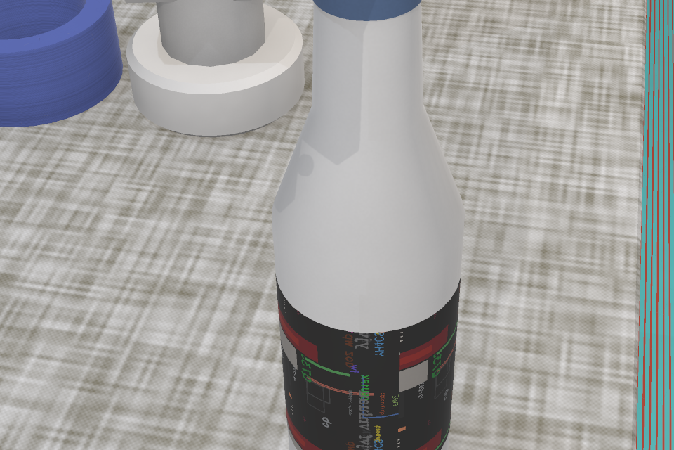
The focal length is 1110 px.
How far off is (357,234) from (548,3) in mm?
439

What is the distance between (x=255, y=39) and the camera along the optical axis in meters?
0.604

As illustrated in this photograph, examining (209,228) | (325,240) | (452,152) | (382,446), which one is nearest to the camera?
(325,240)

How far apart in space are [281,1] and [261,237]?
0.756 ft

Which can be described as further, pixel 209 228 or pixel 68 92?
pixel 68 92

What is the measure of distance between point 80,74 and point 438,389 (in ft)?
1.092

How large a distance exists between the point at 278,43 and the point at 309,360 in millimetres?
298

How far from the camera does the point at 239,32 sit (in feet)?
1.944

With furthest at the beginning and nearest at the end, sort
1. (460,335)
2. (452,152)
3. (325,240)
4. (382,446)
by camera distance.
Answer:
1. (452,152)
2. (460,335)
3. (382,446)
4. (325,240)

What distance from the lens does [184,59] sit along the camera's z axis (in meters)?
0.600

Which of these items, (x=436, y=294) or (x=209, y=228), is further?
(x=209, y=228)

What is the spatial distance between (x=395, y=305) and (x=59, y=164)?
1.036 feet

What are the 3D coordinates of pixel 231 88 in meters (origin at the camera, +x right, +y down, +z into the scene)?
(-0.056, -0.072, 0.588)

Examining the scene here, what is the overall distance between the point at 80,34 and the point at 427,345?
0.336 meters

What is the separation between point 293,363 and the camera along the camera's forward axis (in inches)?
14.42

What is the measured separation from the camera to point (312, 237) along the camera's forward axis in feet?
1.062

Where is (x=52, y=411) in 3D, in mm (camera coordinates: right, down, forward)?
(-119, 78, 465)

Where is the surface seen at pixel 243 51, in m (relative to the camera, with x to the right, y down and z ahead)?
(-0.051, -0.094, 0.601)

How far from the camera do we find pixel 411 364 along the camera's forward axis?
351 mm

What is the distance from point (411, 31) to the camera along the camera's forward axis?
0.293 metres

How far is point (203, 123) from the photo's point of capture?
0.599 metres

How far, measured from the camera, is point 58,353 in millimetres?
490

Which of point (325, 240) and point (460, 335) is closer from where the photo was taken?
point (325, 240)
